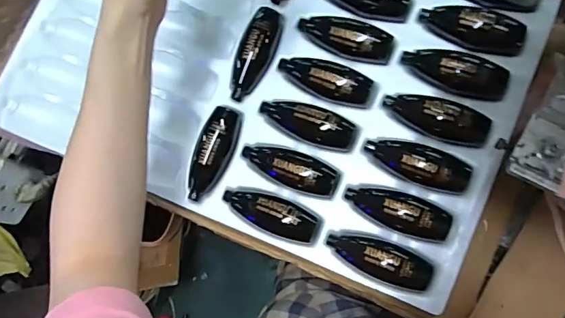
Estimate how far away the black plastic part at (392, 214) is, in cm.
40.7
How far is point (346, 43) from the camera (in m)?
0.431
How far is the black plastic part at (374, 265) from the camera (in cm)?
40.6
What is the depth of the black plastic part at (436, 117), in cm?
41.5
